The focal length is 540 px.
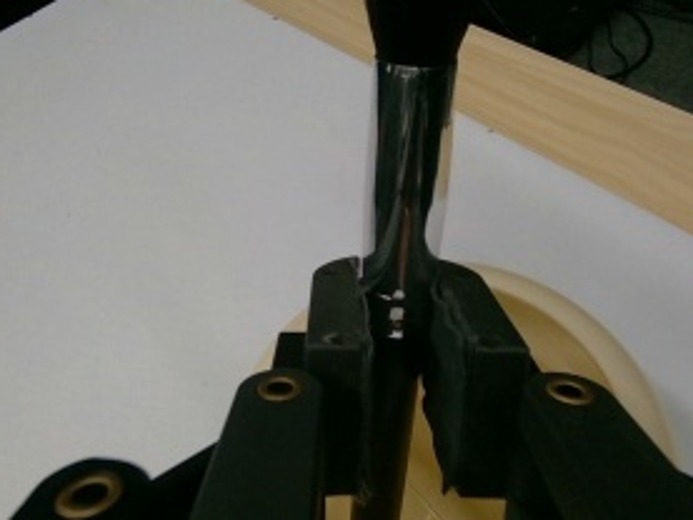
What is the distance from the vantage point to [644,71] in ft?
4.113

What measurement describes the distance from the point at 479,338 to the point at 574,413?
1.6 cm

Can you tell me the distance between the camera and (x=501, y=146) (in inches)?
11.59

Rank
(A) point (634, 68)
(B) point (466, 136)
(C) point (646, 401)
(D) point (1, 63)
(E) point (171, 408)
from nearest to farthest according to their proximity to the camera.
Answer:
(C) point (646, 401), (E) point (171, 408), (B) point (466, 136), (D) point (1, 63), (A) point (634, 68)

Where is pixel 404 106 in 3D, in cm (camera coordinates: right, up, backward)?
(0.8, 2.2, -7.8)

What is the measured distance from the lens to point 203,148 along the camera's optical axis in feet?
1.081

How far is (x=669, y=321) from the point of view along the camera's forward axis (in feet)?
0.735

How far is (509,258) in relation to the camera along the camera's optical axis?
0.827ft

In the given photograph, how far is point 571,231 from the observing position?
10.08 inches

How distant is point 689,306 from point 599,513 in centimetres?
21.1

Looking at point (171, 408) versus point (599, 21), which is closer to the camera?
point (171, 408)

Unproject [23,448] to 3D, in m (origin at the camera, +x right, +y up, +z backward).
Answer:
(-0.143, -0.084, -0.235)

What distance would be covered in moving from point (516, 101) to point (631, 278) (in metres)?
0.151

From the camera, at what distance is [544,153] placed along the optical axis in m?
0.314

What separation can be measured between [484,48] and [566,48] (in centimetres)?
111.1

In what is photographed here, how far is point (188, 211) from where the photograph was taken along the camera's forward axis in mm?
301

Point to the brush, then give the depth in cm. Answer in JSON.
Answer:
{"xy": [406, 188], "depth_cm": 8.5}

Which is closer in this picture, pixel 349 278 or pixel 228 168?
pixel 349 278
